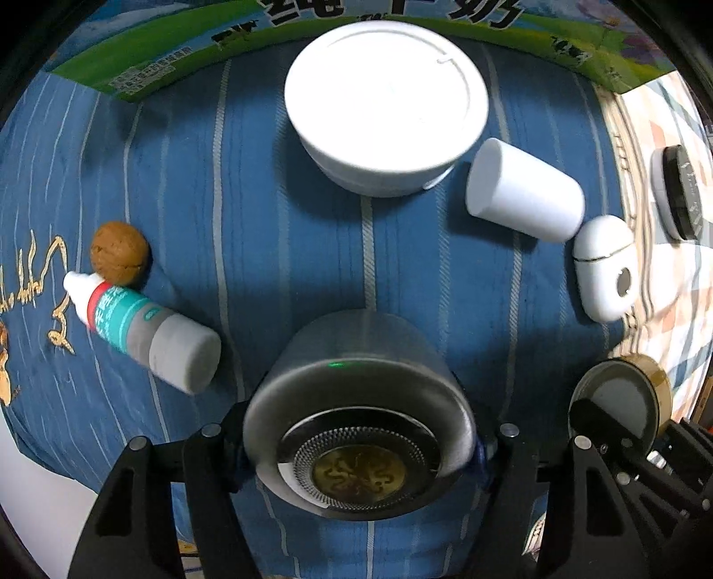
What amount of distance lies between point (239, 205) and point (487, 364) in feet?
0.47

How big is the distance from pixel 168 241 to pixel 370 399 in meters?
0.13

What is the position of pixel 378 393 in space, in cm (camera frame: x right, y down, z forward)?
(0.5, 2.4, 6.8)

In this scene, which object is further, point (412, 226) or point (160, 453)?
point (412, 226)

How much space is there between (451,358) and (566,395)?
93mm

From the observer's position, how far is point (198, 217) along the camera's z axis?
0.11m

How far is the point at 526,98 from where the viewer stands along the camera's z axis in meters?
0.10

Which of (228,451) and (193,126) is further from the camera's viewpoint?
(193,126)

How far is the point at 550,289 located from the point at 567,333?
31 mm

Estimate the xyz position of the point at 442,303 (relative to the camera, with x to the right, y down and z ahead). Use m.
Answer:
(0.038, 0.001, 0.119)

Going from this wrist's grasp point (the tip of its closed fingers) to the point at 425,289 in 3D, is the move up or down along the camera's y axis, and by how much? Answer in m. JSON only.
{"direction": "up", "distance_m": 0.040}

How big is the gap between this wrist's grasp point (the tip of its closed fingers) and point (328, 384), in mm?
65

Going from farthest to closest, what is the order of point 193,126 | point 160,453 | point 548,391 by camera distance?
point 548,391, point 193,126, point 160,453

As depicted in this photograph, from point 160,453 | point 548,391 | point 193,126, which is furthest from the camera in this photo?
point 548,391

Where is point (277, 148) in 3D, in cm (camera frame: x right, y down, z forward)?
(-3.8, -7.2, 10.9)

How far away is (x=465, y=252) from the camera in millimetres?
115

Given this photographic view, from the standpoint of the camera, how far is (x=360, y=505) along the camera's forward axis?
0.232 feet

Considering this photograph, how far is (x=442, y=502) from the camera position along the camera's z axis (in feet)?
0.48

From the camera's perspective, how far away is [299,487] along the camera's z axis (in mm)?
72

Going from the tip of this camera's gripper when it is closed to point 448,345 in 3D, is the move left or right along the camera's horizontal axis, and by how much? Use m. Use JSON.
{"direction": "right", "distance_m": 0.043}

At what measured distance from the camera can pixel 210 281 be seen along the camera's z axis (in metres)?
0.12

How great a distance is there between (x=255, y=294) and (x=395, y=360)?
0.08 meters

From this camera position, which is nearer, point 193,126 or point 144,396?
point 193,126

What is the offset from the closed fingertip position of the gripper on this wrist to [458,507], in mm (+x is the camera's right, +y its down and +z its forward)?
(73, 115, 17)

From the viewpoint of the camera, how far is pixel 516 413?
0.13 metres

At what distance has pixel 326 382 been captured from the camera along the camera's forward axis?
6.8 cm

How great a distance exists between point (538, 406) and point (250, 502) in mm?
211
